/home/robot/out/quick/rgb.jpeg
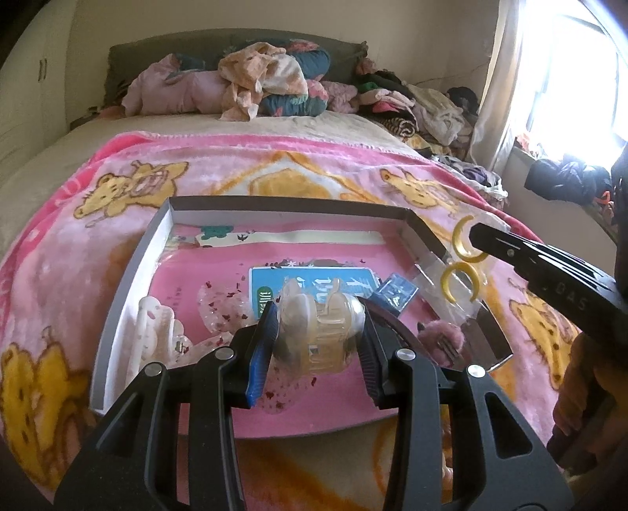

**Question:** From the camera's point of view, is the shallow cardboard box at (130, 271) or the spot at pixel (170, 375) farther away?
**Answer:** shallow cardboard box at (130, 271)

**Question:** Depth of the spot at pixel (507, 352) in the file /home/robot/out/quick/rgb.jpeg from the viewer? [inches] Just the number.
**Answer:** 5.6

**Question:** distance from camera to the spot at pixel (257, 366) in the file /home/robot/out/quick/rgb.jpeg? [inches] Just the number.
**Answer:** 2.9

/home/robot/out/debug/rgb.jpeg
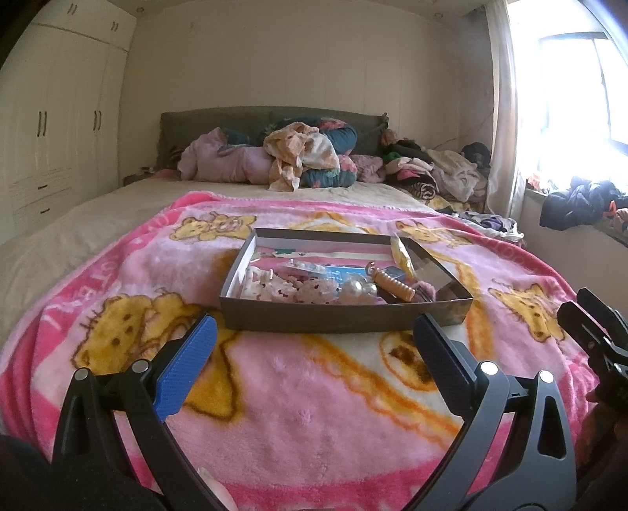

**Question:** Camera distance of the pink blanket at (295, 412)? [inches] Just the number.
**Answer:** 6.2

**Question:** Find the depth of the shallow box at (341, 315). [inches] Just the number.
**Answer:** 9.3

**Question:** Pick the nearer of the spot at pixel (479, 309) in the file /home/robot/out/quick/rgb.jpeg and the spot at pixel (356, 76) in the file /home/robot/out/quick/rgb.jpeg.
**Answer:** spot at pixel (479, 309) in the file /home/robot/out/quick/rgb.jpeg

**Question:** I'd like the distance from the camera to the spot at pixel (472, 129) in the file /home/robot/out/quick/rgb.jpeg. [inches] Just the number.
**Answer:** 52.8

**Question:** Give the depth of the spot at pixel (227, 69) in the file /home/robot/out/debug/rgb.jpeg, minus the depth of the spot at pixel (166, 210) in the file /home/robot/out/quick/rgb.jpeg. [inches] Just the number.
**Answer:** 61.9

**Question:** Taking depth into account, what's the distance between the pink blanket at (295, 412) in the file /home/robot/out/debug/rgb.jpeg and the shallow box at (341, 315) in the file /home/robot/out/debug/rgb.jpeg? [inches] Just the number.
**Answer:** 4.3

